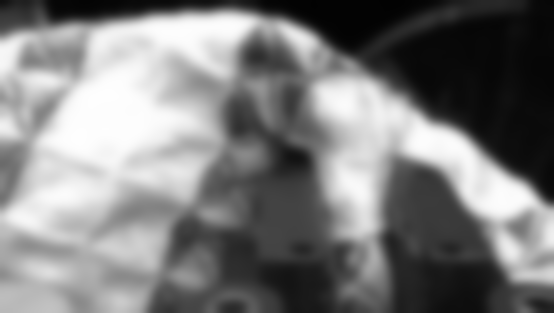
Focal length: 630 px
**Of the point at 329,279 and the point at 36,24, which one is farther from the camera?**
The point at 36,24 is the more distant one.

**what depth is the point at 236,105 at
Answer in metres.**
The camera is 0.108 meters from the point at 236,105.

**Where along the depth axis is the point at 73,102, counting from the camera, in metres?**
Approximately 0.109 meters.

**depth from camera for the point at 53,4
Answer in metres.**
I'd estimate 2.061 meters.

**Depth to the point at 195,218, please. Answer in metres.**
Estimated at 0.106 meters.

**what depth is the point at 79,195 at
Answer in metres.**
It's roughly 0.102 meters from the lens.

